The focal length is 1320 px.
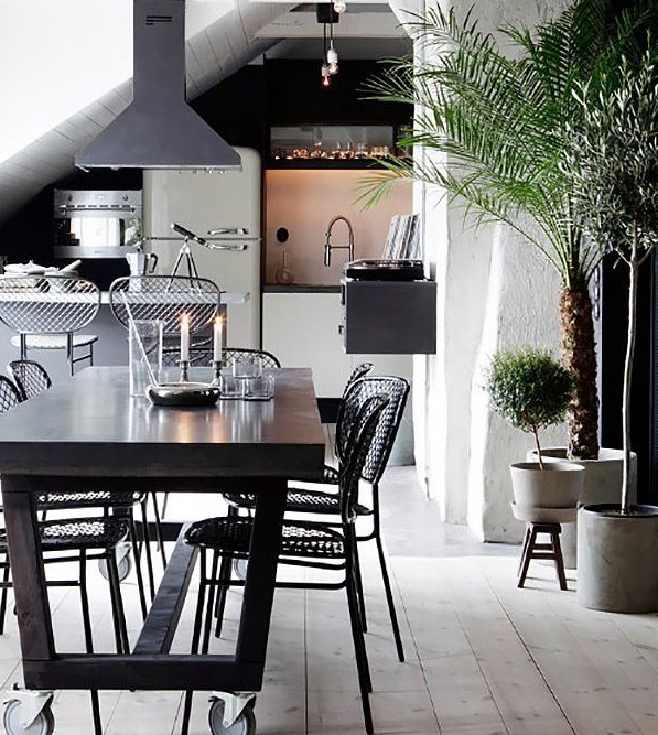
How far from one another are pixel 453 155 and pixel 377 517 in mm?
2545

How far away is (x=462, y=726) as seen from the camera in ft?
12.0

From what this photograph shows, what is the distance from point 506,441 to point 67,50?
4275 mm

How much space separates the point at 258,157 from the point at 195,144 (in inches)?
110

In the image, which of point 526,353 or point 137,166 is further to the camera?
point 137,166

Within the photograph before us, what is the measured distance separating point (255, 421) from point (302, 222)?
8.76m

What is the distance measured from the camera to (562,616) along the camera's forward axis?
4893 millimetres

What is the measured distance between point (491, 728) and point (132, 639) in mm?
1383

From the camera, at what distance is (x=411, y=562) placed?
575 cm

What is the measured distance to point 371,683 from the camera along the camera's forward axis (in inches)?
159

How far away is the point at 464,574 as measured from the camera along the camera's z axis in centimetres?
554

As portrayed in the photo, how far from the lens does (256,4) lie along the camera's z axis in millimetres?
9580

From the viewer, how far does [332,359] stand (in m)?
11.1

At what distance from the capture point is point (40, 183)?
10635mm

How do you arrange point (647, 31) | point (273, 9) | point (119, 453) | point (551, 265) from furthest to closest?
point (273, 9), point (551, 265), point (647, 31), point (119, 453)

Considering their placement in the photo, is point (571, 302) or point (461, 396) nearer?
point (571, 302)

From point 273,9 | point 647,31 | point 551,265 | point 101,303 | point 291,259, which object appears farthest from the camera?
point 291,259

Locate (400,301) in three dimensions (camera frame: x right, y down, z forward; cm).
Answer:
(38, -35, 710)

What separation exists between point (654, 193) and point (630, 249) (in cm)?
44

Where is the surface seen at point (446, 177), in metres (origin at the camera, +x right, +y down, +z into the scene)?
(0.57, -0.92, 6.42)

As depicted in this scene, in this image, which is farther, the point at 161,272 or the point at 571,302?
the point at 161,272

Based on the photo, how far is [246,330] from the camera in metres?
11.1

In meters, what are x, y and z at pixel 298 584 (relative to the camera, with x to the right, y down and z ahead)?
(-0.08, 0.60, 3.65)
